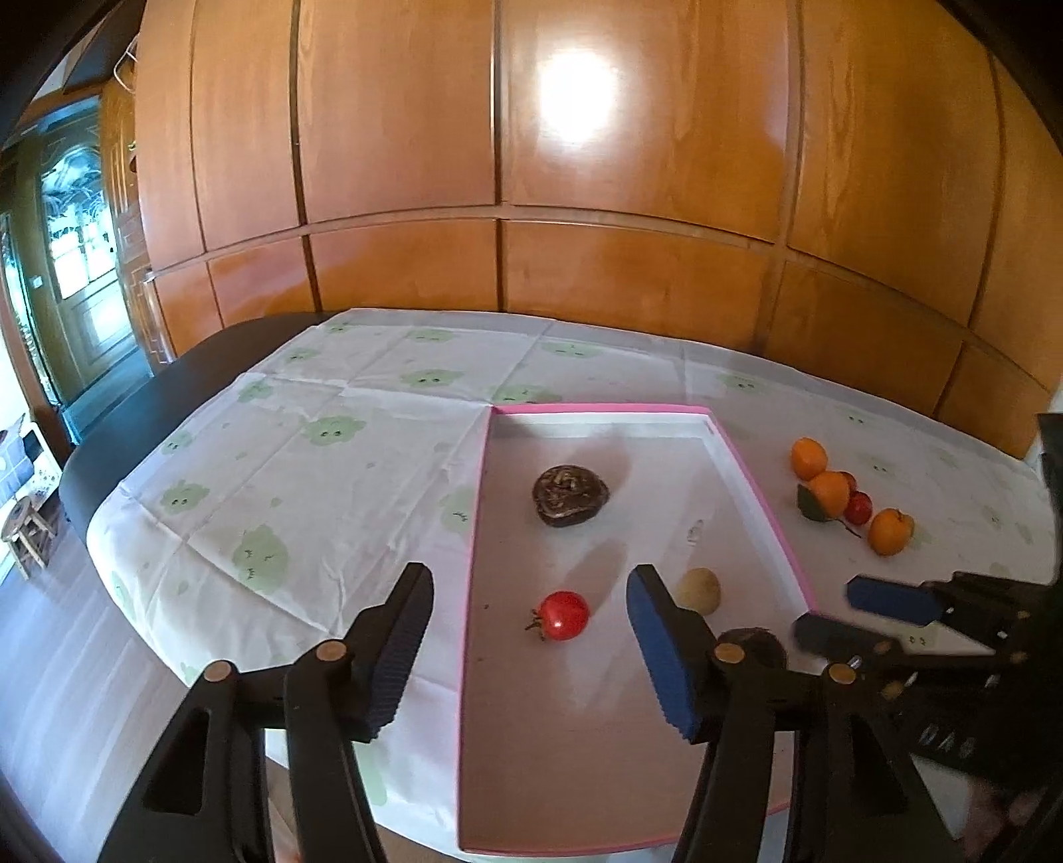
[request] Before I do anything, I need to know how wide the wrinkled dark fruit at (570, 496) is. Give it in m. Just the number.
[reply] 0.048
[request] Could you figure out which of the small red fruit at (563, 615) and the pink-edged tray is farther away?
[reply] small red fruit
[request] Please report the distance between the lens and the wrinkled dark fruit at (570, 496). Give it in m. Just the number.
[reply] 0.255
